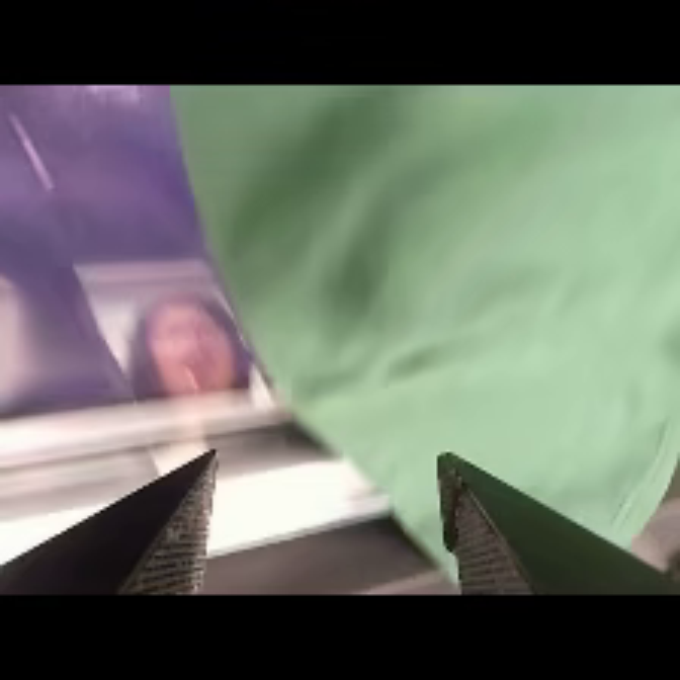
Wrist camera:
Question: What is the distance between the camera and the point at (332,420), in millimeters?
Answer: about 274mm

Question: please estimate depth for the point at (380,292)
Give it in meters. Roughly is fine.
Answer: about 0.24m

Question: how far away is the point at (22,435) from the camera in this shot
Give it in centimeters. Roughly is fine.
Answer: about 22cm

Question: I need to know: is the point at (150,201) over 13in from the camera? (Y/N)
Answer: N

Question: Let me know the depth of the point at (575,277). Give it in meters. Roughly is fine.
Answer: about 0.27m

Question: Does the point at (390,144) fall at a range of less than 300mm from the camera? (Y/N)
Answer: Y

